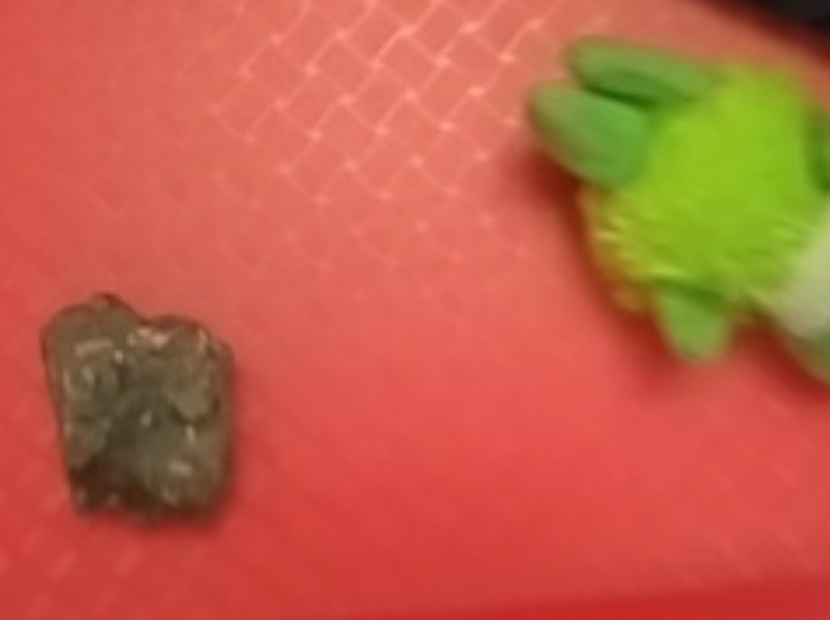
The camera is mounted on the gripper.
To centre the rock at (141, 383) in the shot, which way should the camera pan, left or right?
left
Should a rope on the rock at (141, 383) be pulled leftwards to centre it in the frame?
no
